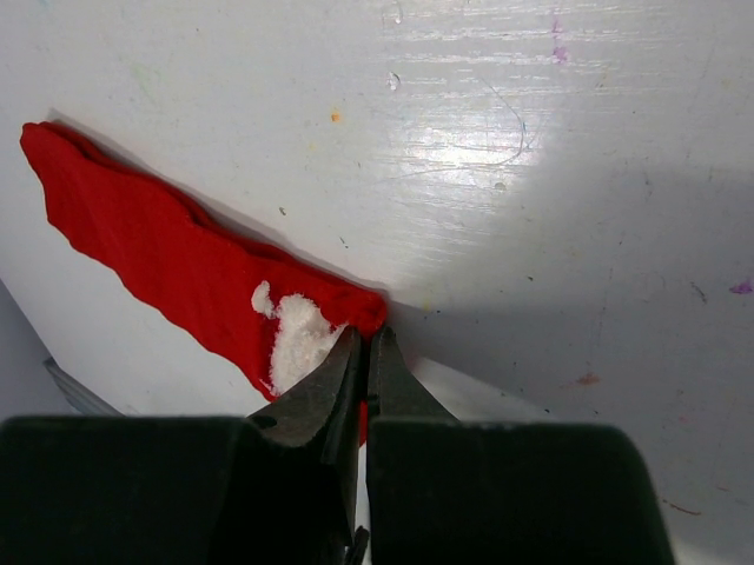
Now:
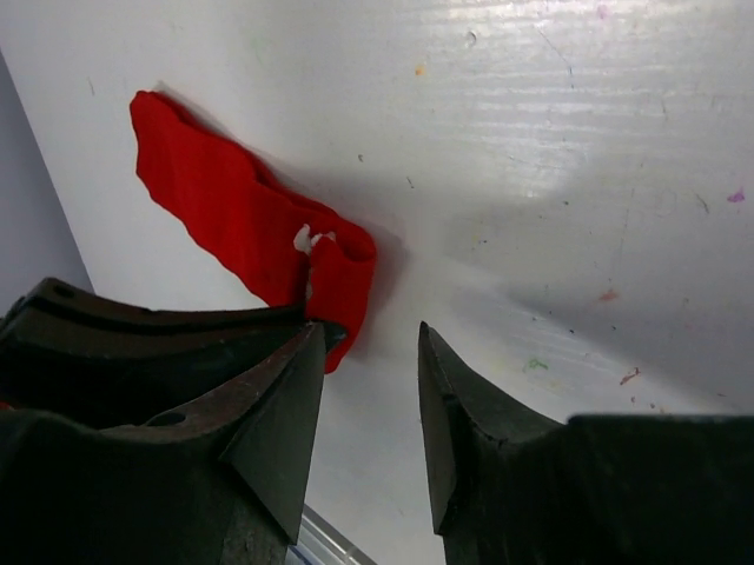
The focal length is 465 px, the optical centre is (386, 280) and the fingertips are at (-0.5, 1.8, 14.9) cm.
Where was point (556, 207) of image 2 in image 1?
[519, 282]
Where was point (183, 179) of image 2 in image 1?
[104, 224]
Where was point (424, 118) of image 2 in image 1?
[349, 171]
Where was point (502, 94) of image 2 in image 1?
[439, 149]
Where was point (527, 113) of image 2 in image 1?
[473, 173]
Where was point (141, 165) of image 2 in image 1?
[53, 210]
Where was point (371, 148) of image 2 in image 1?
[293, 201]
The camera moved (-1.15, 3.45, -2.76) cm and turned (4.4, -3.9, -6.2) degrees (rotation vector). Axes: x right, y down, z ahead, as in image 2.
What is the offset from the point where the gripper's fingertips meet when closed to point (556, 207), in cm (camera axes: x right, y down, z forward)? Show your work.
Match in image 1: (519, 282)
Lens distortion: small
Corrected for the turn = (519, 282) rotated by (-4.4, 3.9, 6.2) degrees = (552, 335)
Parallax in y = 335 - 207 = 128 px
Pixels from centre = 335 - 280 = 55 px
Depth = (focal length × move down - pixels from centre × move ahead) / parallax = (465 × 3.45 - 55 × (-2.76)) / 128 = (1604.25 - (-151.8)) / 128 = 1756.05 / 128 = 13.7 cm
Right of the camera = (x - centre x) × depth / focal length = (556 - 386) × 13.7 / 465 = 5.0 cm
Down from the camera = (y - centre y) × depth / focal length = (207 - 280) × 13.7 / 465 = -2.2 cm
Offset = (right, down, depth) - fingertips = (5.0, -2.2, 13.7) - (-0.5, 1.8, 14.9) = (5.5, -4.0, -1.2) cm
Between the fingers? no
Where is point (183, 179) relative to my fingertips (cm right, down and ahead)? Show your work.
Match in image 1: (104, 224)
Lens distortion: small
Corrected for the turn = (104, 224) rotated by (-4.4, 3.9, 6.2) degrees = (153, 234)
Parallax in y = 234 - 179 = 55 px
Pixels from centre = 234 - 280 = -46 px
Depth = (focal length × move down - pixels from centre × move ahead) / parallax = (465 × 3.45 - (-46) × (-2.76)) / 55 = (1604.25 - 126.96) / 55 = 1477.29 / 55 = 26.9 cm
Right of the camera = (x - centre x) × depth / focal length = (183 - 386) × 26.9 / 465 = -11.7 cm
Down from the camera = (y - centre y) × depth / focal length = (179 - 280) × 26.9 / 465 = -5.8 cm
Offset = (right, down, depth) - fingertips = (-11.7, -5.8, 26.9) - (-0.5, 1.8, 14.9) = (-11.2, -7.6, 12.0) cm
Between the fingers? no
